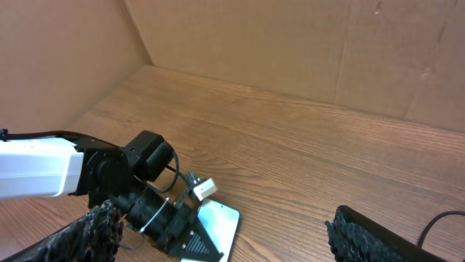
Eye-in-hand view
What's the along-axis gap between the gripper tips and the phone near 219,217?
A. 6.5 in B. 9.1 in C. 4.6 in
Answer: B. 9.1 in
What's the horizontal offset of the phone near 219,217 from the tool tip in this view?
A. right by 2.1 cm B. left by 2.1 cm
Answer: B. left by 2.1 cm
